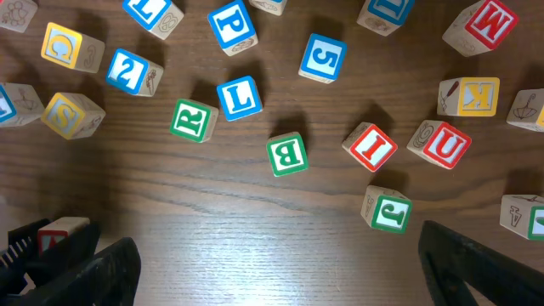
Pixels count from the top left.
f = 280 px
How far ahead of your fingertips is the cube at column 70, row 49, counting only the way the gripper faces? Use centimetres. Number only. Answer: 16.4
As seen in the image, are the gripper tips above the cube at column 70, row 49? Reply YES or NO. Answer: NO.
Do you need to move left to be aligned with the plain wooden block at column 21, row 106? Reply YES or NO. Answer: YES.
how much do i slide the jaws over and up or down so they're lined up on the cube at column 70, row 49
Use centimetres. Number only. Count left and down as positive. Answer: [16.3, -5.4]
